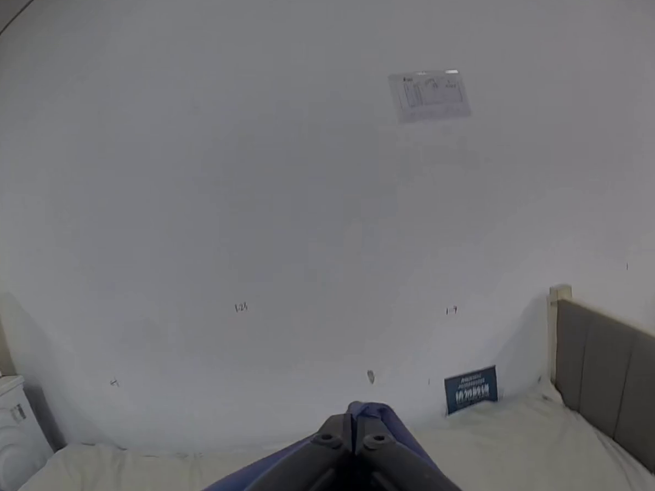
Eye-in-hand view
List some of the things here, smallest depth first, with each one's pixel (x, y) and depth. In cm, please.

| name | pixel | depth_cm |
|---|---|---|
| white paper sheet | [429, 95] | 79.3 |
| dark blue sign | [464, 390] | 92.3 |

